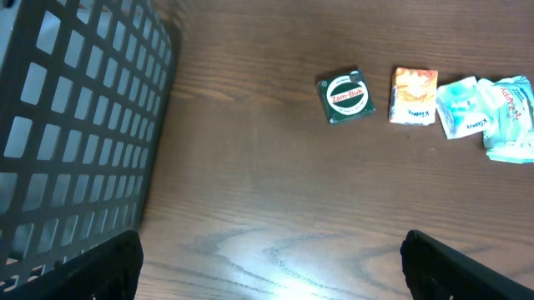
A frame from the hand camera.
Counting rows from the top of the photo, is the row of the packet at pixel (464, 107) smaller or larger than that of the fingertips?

smaller

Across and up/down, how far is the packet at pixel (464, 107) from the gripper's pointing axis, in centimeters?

25.6 right and 3.2 down

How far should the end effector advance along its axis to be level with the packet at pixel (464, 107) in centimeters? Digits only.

27.0

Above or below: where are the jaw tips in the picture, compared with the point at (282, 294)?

above

